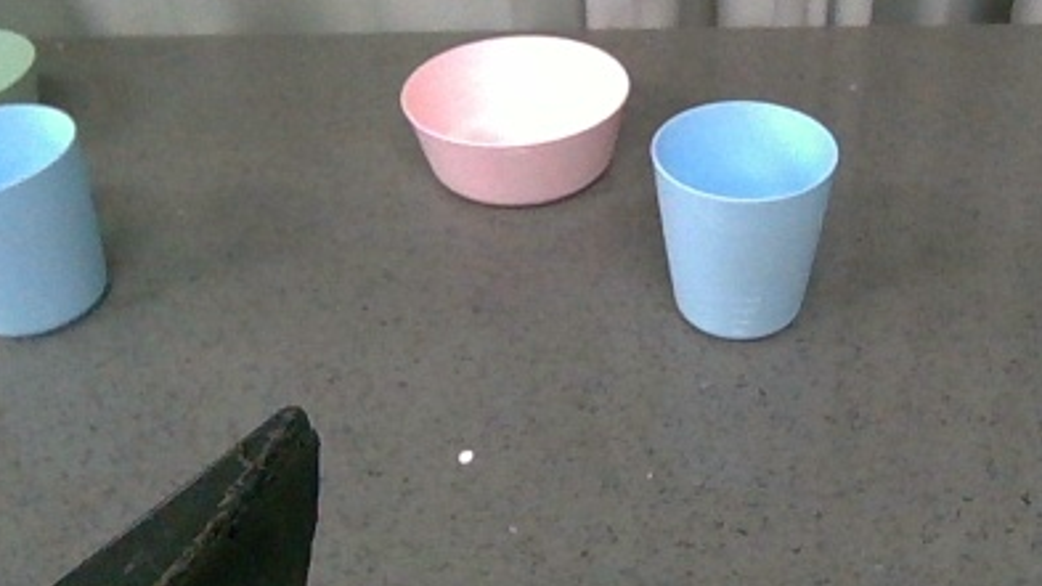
**Question:** Please tell me how long the cup at x=743, y=168 is.
**Answer:** In real life, the cup at x=743, y=168 is about 4.1 inches long.

**Question:** How much is the width of the cup at x=743, y=168?
**Answer:** Width-wise, the cup at x=743, y=168 comes in at 2.5 inches.

**Question:** Estimate the camera's range to the cup at x=743, y=168.
**Answer:** The z-distance from the camera to the cup at x=743, y=168 is 18.6 inches.

